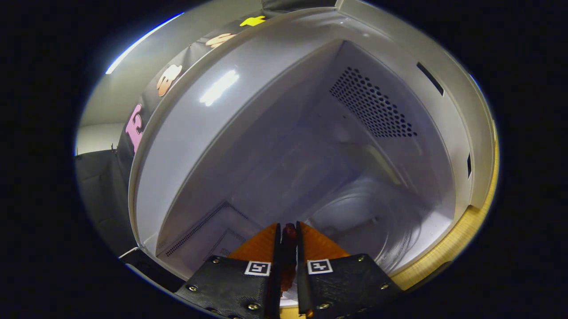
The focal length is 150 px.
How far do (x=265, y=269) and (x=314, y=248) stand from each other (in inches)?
1.64

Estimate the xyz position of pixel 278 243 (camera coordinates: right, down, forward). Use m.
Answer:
(-0.007, 0.067, 0.095)

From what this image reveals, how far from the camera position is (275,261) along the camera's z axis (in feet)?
0.23

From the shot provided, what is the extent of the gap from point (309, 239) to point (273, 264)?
0.136 feet

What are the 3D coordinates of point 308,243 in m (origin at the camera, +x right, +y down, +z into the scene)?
(0.015, 0.066, 0.091)

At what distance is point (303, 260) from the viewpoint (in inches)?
2.70

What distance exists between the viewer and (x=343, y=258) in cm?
6.2

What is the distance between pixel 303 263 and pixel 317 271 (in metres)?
0.01

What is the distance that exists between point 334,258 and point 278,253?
38mm

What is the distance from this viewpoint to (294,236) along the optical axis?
0.353 ft

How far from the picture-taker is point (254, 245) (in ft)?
0.30

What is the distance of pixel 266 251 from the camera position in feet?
0.27

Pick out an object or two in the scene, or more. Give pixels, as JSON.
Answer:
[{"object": "clear glass turntable", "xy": [377, 221]}, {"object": "microwave", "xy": [187, 146]}]

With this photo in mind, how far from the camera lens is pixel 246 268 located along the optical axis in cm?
5.6

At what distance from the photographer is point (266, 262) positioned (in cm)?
6.3
